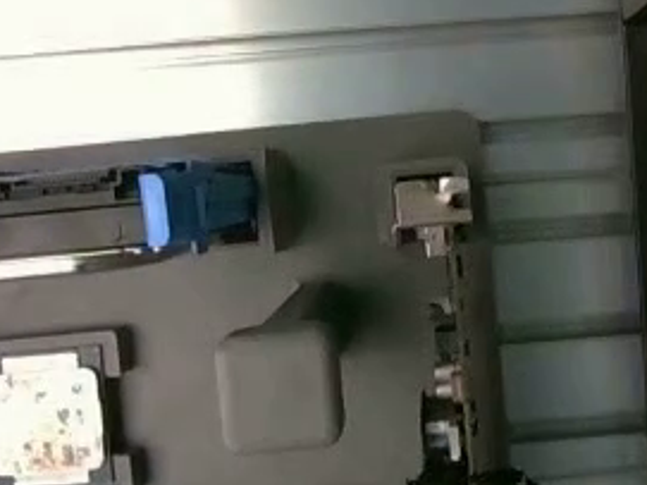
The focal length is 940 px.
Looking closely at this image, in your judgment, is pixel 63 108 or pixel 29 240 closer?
pixel 29 240

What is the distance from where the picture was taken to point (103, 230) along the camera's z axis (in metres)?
0.221

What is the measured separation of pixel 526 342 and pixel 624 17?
0.131 metres

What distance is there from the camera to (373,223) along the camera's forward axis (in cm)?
36.6

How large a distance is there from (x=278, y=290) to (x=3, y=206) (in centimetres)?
16.0

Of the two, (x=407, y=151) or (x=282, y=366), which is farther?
(x=407, y=151)

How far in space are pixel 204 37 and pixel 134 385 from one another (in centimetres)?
13.9

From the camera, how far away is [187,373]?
1.227ft

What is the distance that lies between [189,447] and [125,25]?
0.168m

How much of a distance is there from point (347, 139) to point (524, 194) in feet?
0.239

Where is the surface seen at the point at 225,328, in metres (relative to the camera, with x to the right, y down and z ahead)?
(-0.037, 0.033, 0.372)

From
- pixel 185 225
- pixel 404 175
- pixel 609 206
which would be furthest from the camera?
pixel 609 206

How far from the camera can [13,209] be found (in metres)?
0.222

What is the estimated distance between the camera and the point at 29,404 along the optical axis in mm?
364

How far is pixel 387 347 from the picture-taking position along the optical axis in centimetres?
36.8

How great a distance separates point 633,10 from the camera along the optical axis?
0.330 m

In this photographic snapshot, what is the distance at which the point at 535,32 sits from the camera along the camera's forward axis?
0.362 meters

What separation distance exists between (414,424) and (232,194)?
0.133m

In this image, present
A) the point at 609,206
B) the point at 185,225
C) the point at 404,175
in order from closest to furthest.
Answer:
the point at 185,225, the point at 404,175, the point at 609,206

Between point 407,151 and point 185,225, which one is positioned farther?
point 407,151

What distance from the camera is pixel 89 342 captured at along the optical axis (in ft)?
1.197

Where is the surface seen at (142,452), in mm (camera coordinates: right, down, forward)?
(-70, 82, 377)

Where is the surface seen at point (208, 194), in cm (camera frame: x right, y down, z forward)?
(-2.9, -1.3, 25.0)
